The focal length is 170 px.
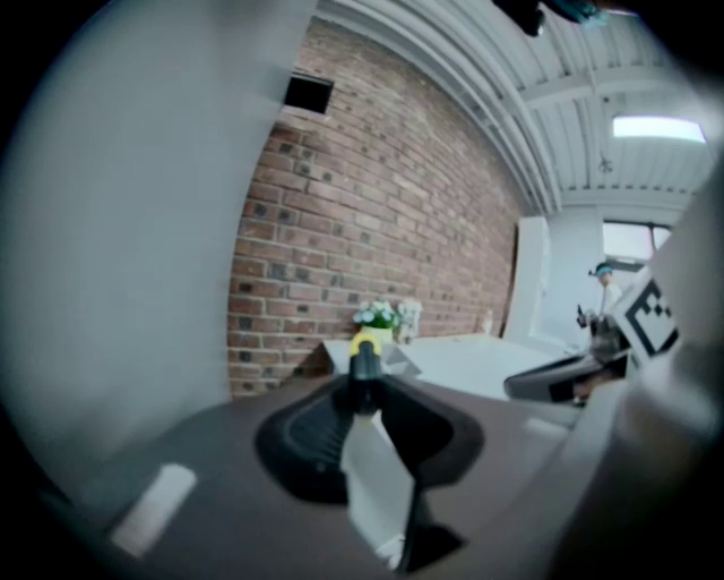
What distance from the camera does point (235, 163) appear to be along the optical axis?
217 mm

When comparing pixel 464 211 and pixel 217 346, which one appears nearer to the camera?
pixel 217 346

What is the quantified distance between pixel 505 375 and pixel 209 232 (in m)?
0.889

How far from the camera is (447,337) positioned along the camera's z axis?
0.914 m

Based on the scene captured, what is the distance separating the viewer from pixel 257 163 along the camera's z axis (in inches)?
16.01

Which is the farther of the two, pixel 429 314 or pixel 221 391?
pixel 429 314

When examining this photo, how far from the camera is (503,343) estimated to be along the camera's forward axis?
898 mm

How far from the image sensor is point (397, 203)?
2.166ft

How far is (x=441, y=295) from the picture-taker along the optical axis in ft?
2.861

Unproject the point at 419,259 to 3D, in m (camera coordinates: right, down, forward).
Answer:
(0.260, -0.144, 0.756)

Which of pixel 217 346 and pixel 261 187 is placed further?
pixel 261 187

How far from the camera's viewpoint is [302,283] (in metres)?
0.538

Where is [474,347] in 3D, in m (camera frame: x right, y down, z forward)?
(0.590, 0.295, 0.782)

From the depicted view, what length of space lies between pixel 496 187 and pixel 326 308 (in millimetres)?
1637

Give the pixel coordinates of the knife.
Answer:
(365,361)

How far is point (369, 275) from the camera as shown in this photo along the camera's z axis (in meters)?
0.648

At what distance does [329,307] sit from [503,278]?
1599 millimetres

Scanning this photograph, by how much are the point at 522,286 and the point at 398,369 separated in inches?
66.36
